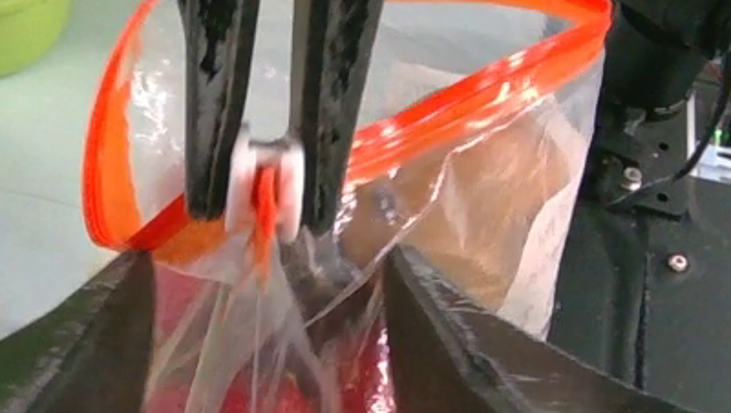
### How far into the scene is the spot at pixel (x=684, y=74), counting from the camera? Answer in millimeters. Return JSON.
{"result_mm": 475}

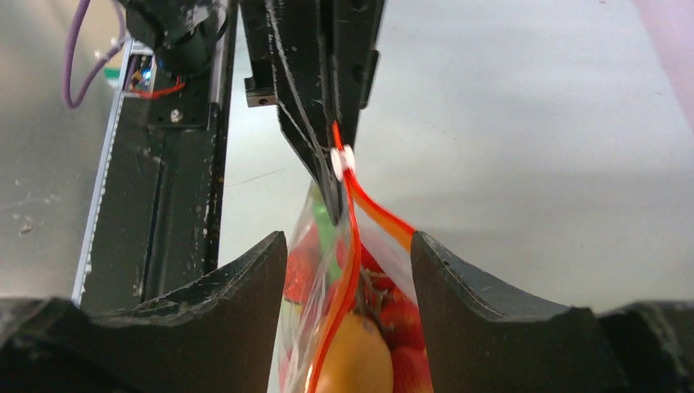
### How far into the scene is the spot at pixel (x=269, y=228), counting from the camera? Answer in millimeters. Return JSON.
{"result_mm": 414}

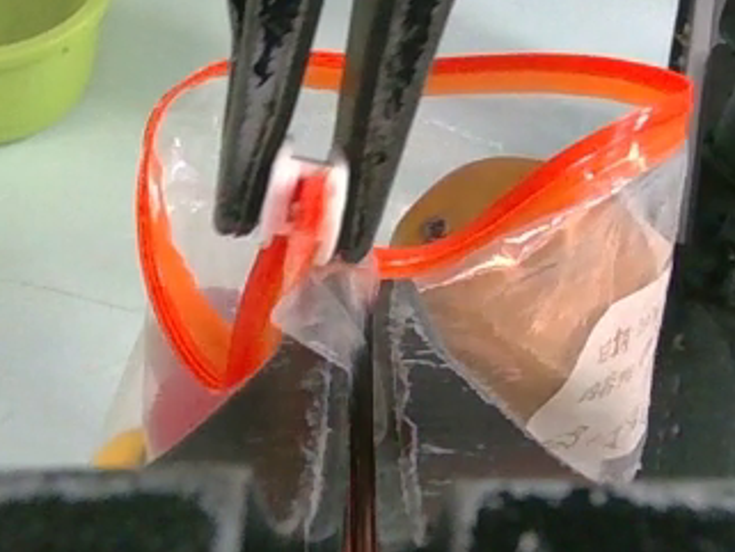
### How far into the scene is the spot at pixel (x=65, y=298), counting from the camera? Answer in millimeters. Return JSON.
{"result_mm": 457}

